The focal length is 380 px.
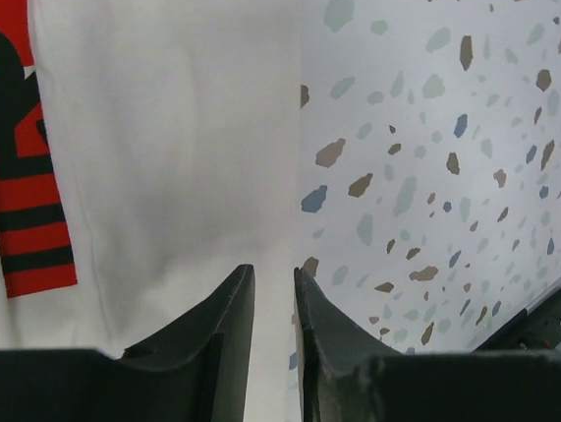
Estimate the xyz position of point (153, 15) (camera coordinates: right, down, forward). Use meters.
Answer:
(-0.048, -0.074, 0.145)

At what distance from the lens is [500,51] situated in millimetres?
248

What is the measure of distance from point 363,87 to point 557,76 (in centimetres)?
19.9

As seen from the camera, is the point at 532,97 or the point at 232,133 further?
the point at 532,97

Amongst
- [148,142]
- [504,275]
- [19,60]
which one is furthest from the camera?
[504,275]

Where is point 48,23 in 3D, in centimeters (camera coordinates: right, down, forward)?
(-7.8, -6.3, 13.0)

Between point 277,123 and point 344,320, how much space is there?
117 millimetres

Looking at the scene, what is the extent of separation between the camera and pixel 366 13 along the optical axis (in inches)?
7.47

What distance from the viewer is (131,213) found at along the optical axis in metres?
0.162

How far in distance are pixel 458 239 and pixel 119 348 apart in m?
0.240

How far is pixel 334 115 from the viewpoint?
0.650 ft

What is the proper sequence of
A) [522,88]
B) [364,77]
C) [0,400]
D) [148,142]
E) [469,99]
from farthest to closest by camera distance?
[522,88]
[469,99]
[364,77]
[148,142]
[0,400]

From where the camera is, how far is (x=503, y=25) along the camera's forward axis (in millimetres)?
241

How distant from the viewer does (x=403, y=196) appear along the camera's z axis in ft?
0.796

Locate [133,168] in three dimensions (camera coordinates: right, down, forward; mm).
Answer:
(-60, -17, 157)

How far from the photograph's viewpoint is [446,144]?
0.248 metres

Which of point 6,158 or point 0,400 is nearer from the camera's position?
point 0,400

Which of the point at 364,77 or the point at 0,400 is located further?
the point at 364,77

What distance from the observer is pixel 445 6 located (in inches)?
8.40

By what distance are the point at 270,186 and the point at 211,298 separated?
0.310 feet

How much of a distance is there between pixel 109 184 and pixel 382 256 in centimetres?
17.0

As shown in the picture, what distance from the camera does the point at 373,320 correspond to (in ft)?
0.869

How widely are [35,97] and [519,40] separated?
28.7 cm
